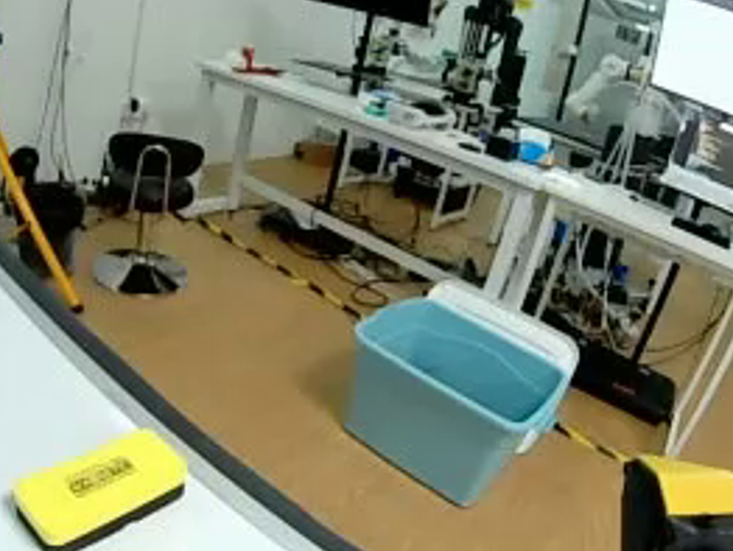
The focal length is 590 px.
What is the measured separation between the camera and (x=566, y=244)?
2.617 m

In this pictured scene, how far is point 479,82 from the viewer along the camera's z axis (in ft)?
11.088

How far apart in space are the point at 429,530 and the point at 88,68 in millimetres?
2461

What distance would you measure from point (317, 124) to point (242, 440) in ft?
10.181

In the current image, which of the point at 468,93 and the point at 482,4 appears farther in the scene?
the point at 482,4

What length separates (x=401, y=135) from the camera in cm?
192.6

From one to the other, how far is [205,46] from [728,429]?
10.664 feet

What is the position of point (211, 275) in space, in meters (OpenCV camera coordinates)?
(-0.618, 0.005, 2.302)

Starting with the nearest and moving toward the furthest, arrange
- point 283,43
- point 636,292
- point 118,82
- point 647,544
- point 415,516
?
point 647,544 → point 415,516 → point 118,82 → point 636,292 → point 283,43

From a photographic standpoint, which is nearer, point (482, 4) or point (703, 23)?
point (703, 23)

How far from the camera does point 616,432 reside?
1.928 metres

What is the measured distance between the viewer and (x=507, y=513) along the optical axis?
4.890 feet

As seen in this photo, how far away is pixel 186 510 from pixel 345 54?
4156 millimetres

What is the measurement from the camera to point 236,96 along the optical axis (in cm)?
334.4

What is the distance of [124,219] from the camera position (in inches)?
101.11

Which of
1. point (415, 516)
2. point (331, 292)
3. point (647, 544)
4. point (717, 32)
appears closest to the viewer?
point (647, 544)

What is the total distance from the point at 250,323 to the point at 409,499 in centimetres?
90.3

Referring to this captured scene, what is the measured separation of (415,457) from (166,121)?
7.739 feet

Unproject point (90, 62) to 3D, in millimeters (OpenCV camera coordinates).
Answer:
(-1311, -1009, 2471)

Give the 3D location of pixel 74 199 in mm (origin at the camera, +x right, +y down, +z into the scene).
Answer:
(-1080, -266, 1984)

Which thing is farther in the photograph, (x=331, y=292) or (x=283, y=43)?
(x=283, y=43)

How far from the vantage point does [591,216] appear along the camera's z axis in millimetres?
1634

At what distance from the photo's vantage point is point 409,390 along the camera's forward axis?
57.67 inches
